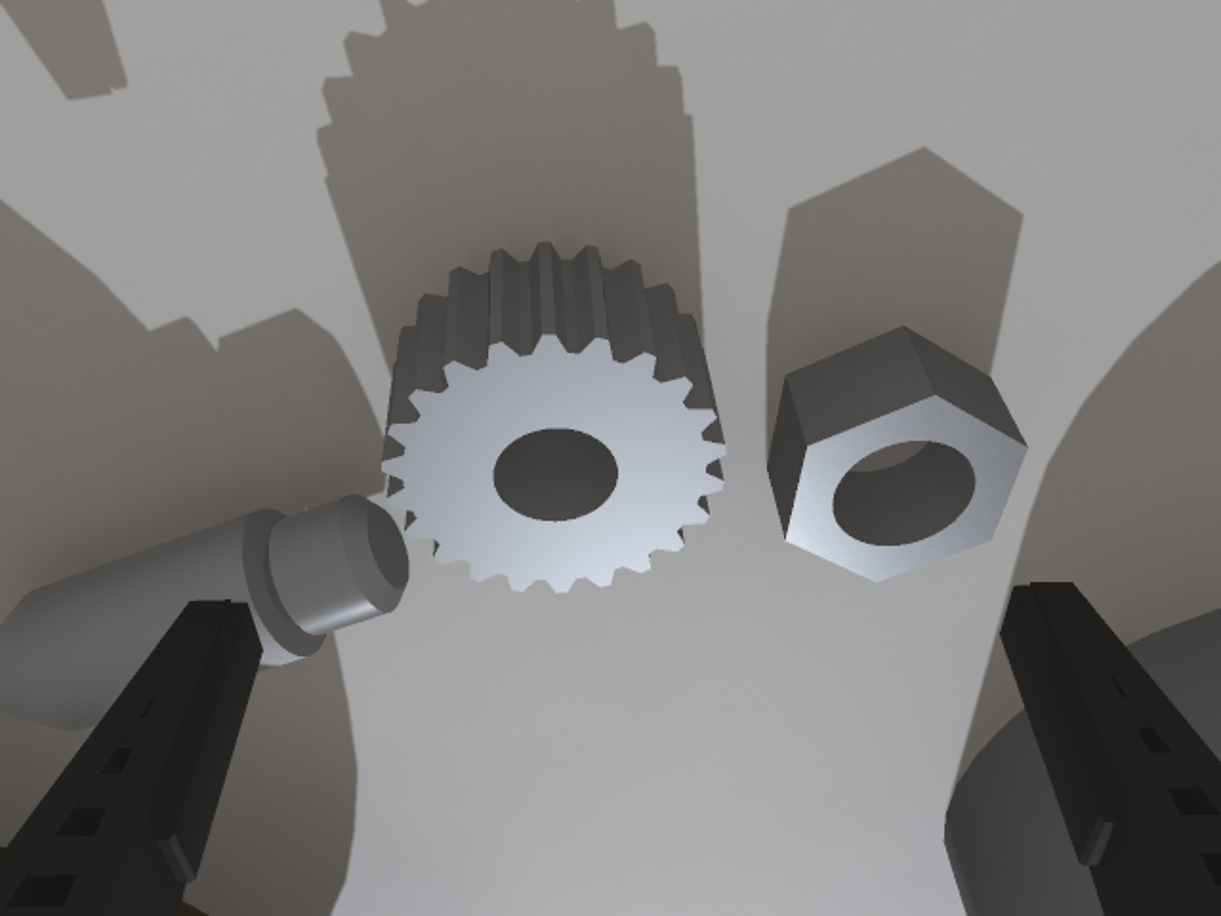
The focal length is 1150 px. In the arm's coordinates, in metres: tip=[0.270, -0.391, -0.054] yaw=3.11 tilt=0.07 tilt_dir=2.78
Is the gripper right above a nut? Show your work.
Nut: at (909, 493)
Going straight down, the gripper lands at: (619, 521)
Gap right in the picture ≈ 0.037 m
Gap up in the picture ≈ -0.010 m (as if seen from straight overhead; perspective puts the point's pixel above the landing spot)
Picture right, in the arm's axes = (cos(yaw), sin(yaw)) = (cos(3.11), sin(3.11)) = (-1.000, 0.032)
Picture up, in the arm's axes = (-sin(yaw), cos(yaw)) = (-0.032, -1.000)
Move = gap right × picture right + gap up × picture up = 0.037 × (-1.000, 0.032) + (-0.010) × (-0.032, -1.000) = (-0.037, 0.011) m
Target = tip + move = (0.270, -0.391) + (-0.037, 0.011) = (0.233, -0.380) m
Distance to move = √((-0.037)² + 0.011²) = 0.039 m
Lined up (within 0.02 m)? 0.039 ≥ 0.02, so no
